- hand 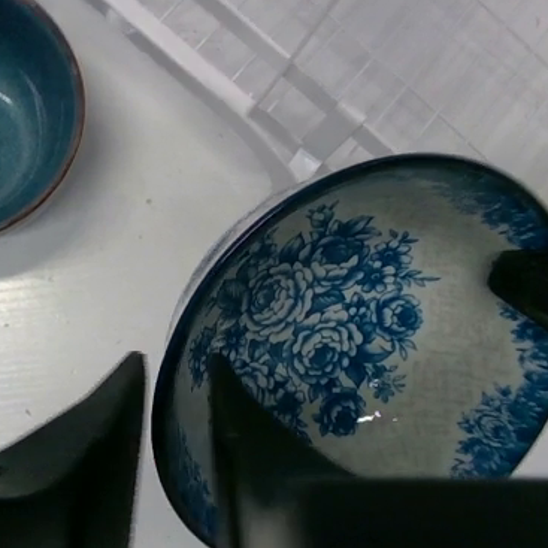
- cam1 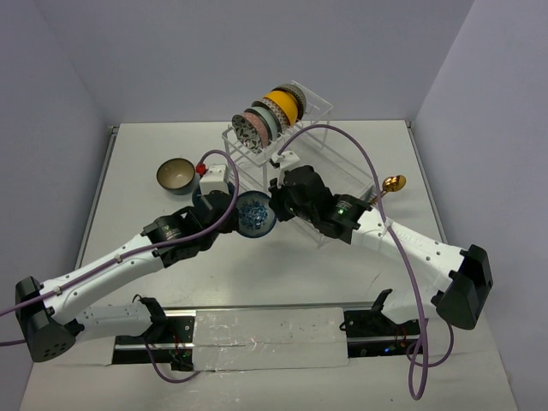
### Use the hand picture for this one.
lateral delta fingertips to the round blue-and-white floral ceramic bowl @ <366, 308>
Right 59 mm.

